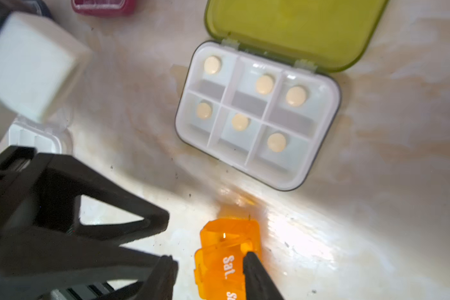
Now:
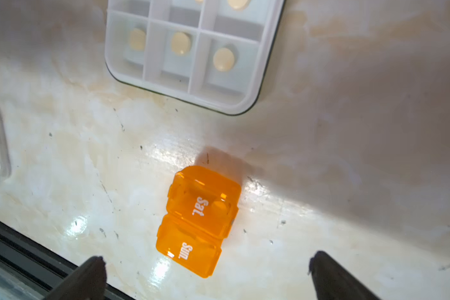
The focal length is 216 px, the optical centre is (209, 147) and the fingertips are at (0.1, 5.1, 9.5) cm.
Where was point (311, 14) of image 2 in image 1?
[358, 119]
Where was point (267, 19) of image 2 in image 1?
[320, 121]
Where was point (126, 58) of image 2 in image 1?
[191, 123]
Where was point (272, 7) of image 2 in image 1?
[326, 113]
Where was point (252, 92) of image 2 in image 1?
[300, 176]
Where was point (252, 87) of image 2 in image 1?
[301, 173]
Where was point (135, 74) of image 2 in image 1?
[197, 137]
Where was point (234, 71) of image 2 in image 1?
[284, 152]
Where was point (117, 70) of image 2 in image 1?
[183, 132]
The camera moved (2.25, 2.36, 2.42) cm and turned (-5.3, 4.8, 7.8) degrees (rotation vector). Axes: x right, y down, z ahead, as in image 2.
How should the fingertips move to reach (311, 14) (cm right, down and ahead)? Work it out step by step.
In image 1: (358, 119)
Lens distortion: small, but non-square pixels can throw off triangulation
Depth by eye ≈ 10.7 cm
Right of the camera ≈ 5.1 cm
Down from the camera ≈ -6.1 cm
From the fingertips = (right, down, depth) − fingertips = (5.1, -6.1, 10.7) − (0.1, 5.1, 9.5) = (5.0, -11.2, 1.2) cm
Between the fingers? no
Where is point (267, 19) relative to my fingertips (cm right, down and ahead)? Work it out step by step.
In image 1: (320, 121)
Lens distortion: small, but non-square pixels can throw off triangulation
Depth by eye ≈ 10.0 cm
Right of the camera ≈ 2.7 cm
Down from the camera ≈ -5.5 cm
From the fingertips = (right, down, depth) − fingertips = (2.7, -5.5, 10.0) − (0.1, 5.1, 9.5) = (2.6, -10.6, 0.5) cm
Between the fingers? no
